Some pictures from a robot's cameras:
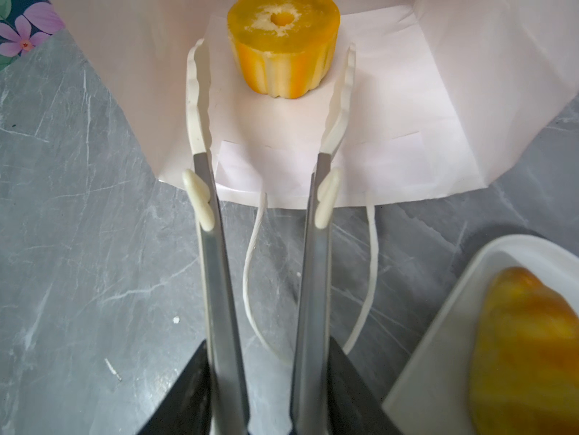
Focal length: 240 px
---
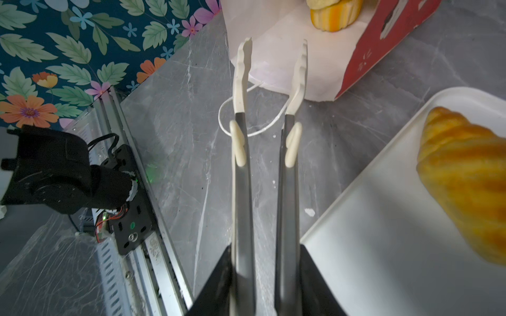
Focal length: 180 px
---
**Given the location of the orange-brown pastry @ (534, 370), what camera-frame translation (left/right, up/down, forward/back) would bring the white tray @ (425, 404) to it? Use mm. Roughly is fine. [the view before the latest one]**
right 33 mm, up 35 mm, back 28 mm

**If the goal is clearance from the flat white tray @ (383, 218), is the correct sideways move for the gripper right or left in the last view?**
left

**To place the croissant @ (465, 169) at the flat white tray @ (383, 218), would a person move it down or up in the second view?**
down

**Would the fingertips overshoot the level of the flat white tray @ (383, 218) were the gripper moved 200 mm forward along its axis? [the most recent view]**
yes

